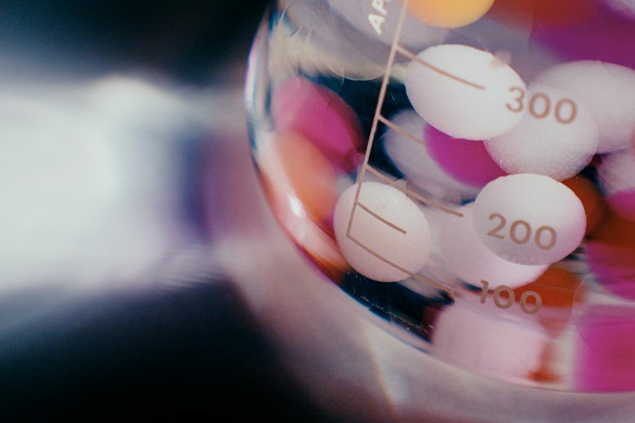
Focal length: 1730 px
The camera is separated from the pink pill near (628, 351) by 191 millimeters.
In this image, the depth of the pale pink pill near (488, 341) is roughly 192 millimeters.
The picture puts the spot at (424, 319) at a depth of 193 millimeters.
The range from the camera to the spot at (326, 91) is 194 millimeters.
